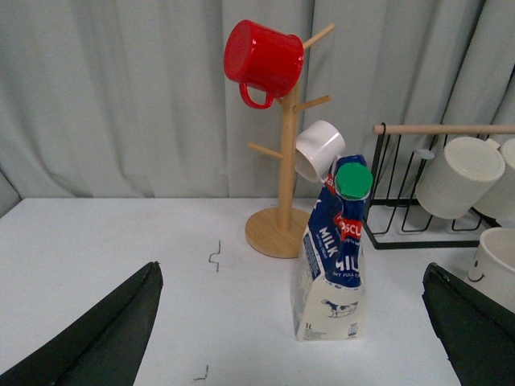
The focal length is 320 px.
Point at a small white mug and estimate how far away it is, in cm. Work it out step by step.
Location: (320, 142)
Edges: (297, 171), (335, 127)
Apparent size = √((335 − 297)² + (171 − 127)²) = 58 px
True size ≈ 8.8 cm
Distance from the camera = focal length × true size ÷ apparent size = 320 × 8.8 ÷ 58 = 48.6 cm
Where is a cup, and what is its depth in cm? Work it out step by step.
Location: (263, 58)
Edges: (248, 105), (272, 30)
Apparent size = √((272 − 248)² + (105 − 30)²) = 79 px
True size ≈ 8.4 cm
Distance from the camera = focal length × true size ÷ apparent size = 320 × 8.4 ÷ 79 = 34.0 cm
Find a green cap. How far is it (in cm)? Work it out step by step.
Location: (355, 178)
Edges: (337, 172), (369, 188)
Apparent size = √((369 − 337)² + (188 − 172)²) = 36 px
True size ≈ 2.9 cm
Distance from the camera = focal length × true size ÷ apparent size = 320 × 2.9 ÷ 36 = 25.8 cm
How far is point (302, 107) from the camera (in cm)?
39.9
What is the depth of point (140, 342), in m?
0.086
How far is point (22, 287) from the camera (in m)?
0.435
